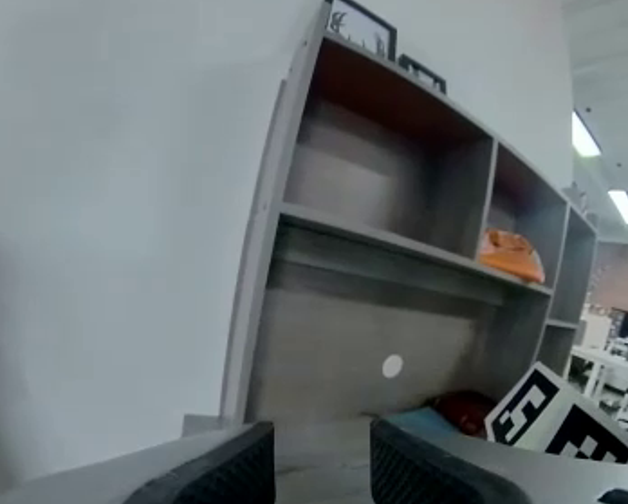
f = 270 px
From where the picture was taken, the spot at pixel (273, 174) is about 288 mm away.
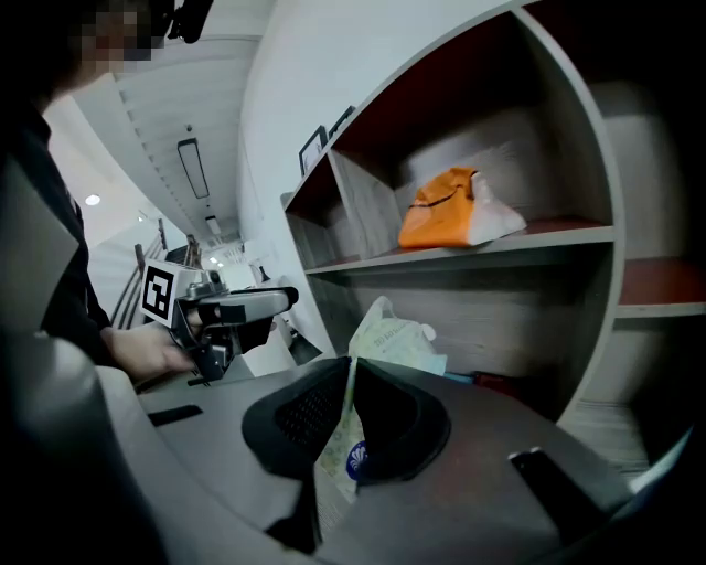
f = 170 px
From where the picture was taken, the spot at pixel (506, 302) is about 225 mm away.
